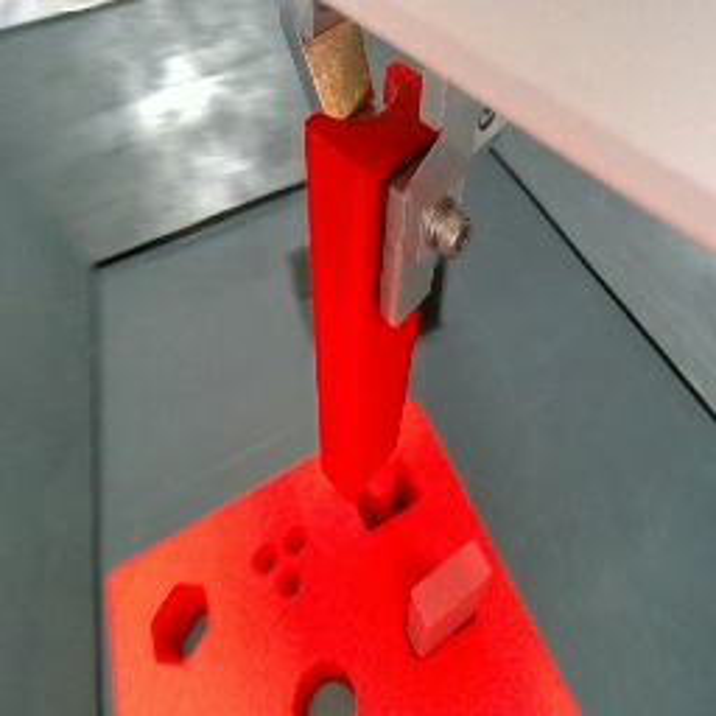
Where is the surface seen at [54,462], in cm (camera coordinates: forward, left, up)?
(34.7, 23.6, -6.1)

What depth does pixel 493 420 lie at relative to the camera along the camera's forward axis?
37.7 centimetres

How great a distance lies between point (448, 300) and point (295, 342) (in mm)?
159

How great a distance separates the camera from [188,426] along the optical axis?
0.394 metres

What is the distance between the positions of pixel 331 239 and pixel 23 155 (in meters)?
0.505

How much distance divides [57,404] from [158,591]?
0.184m

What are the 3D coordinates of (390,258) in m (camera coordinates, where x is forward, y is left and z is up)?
(0.136, -0.013, 0.024)

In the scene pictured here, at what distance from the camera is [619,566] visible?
0.313 meters

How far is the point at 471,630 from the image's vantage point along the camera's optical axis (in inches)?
9.98

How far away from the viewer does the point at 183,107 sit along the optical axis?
50.8cm

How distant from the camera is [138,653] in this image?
258 mm

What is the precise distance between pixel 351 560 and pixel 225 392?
0.624ft

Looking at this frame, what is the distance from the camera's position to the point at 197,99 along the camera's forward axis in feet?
1.679

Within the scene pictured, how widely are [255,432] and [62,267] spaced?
26.8cm

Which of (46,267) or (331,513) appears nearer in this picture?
(331,513)

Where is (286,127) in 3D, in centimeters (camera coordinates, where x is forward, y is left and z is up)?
(53.7, 7.7, 21.6)

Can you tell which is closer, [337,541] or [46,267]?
[337,541]

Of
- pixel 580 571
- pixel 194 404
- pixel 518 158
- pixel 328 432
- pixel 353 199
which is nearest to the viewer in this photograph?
pixel 353 199

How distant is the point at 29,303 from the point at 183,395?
0.160 meters

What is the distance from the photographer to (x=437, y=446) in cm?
31.2

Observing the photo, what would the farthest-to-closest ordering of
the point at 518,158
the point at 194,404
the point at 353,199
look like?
1. the point at 518,158
2. the point at 194,404
3. the point at 353,199

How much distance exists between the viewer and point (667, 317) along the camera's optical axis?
395 millimetres

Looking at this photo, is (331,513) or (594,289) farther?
(594,289)
